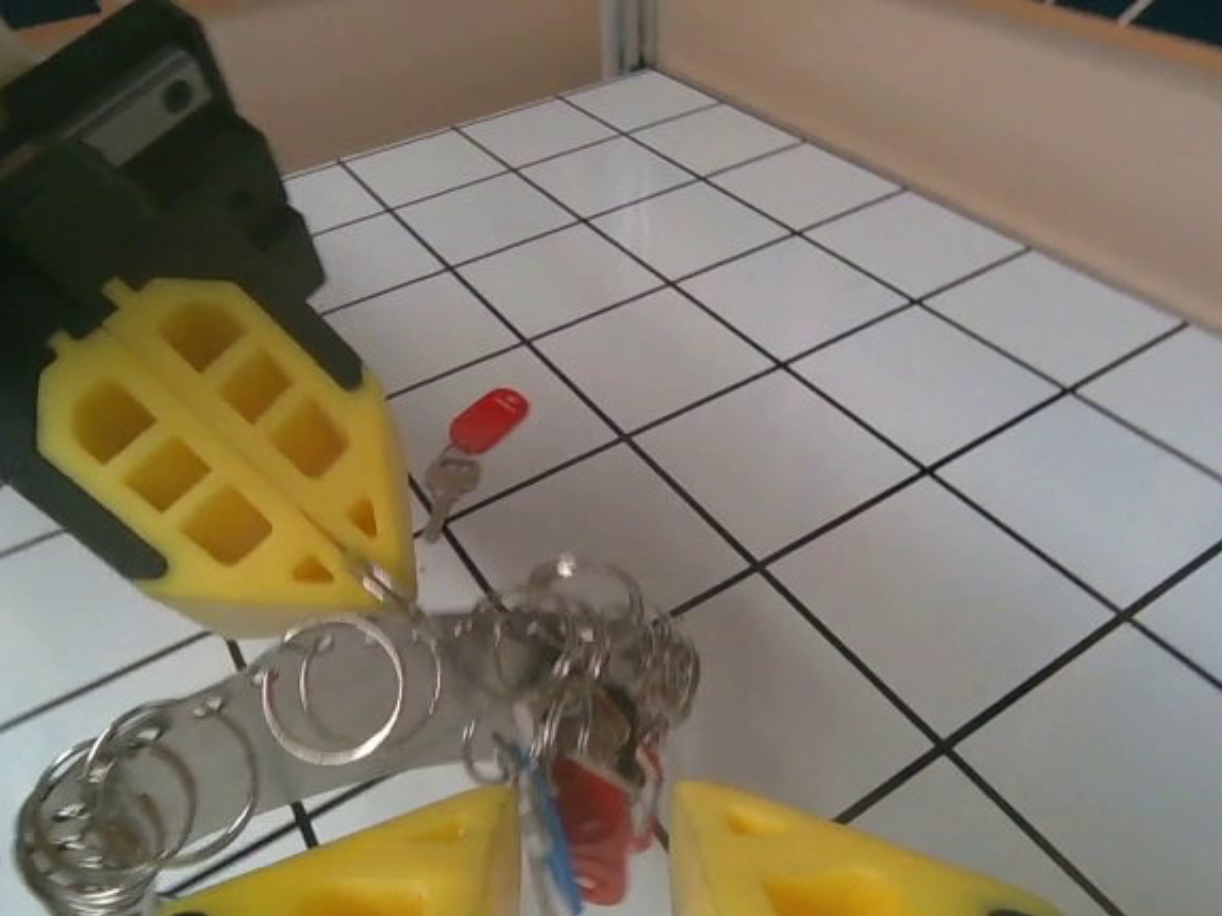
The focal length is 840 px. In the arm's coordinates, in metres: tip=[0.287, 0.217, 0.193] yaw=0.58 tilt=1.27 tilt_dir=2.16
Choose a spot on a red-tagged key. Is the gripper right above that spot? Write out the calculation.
Red-tagged key: at (481, 426)
Spot straight below the gripper: below the image
Offset right in the image ≈ -0.056 m
Offset up in the image ≈ 0.295 m
Image right, in the arm's axes = (cos(yaw), sin(yaw)) = (cos(0.58), sin(0.58)) = (0.836, 0.548)
Image up, in the arm's axes = (-sin(yaw), cos(yaw)) = (-0.548, 0.836)
Move = offset right × image right + offset up × image up = -0.056 × (0.836, 0.548) + 0.295 × (-0.548, 0.836) = (-0.208, 0.216) m
Target = tip + move = (0.287, 0.217) + (-0.208, 0.216) = (0.079, 0.433) m
Length of the move = √((-0.208)² + 0.216²) = 0.300 m
Lined up (within 0.02 m)? 0.300 ≥ 0.02, so no
